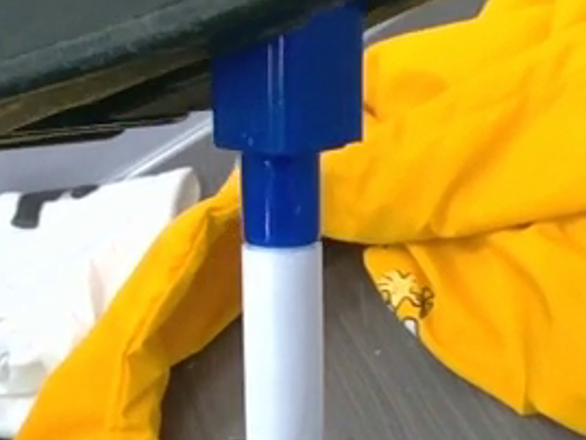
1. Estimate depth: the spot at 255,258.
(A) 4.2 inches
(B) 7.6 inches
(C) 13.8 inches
(A)
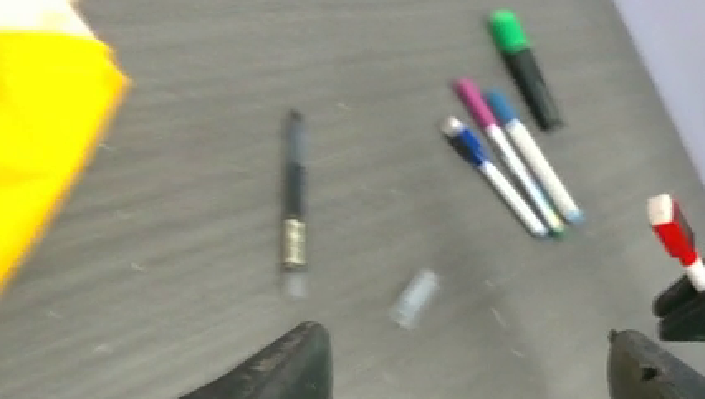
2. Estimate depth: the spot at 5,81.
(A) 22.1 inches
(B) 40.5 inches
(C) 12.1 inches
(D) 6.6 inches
(C)
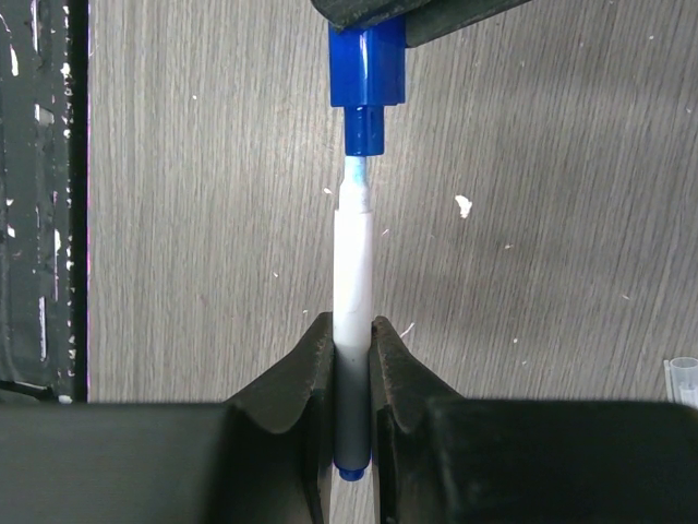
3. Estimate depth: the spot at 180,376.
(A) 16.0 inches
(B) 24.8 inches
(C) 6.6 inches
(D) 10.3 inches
(D)
